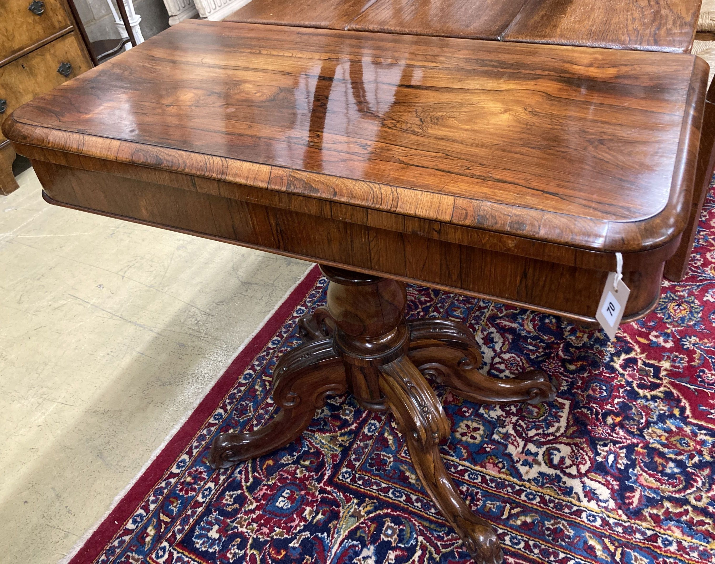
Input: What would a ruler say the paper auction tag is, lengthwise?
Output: 72 millimetres.
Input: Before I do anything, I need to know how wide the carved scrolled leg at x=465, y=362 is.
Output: 86 millimetres.
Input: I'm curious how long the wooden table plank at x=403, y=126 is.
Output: 872 millimetres.
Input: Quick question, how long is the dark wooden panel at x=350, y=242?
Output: 776 millimetres.
